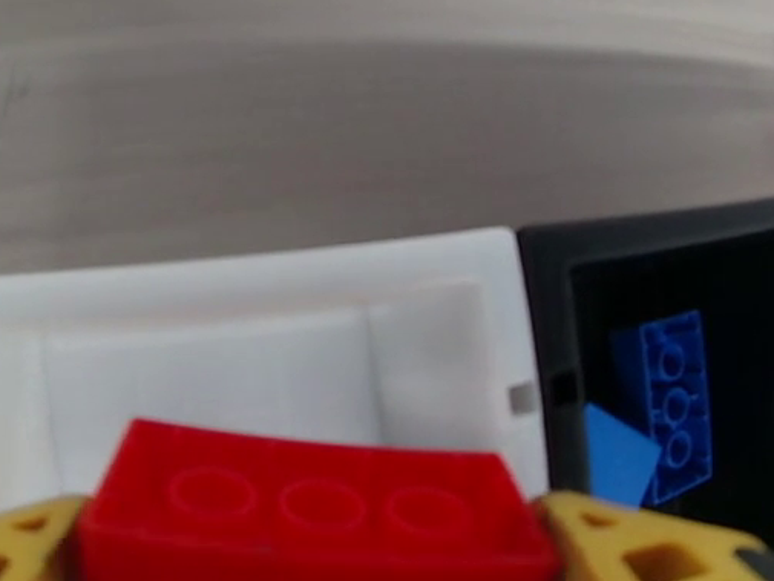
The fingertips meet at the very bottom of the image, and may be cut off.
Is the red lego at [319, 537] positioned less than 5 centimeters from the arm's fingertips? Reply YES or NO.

YES

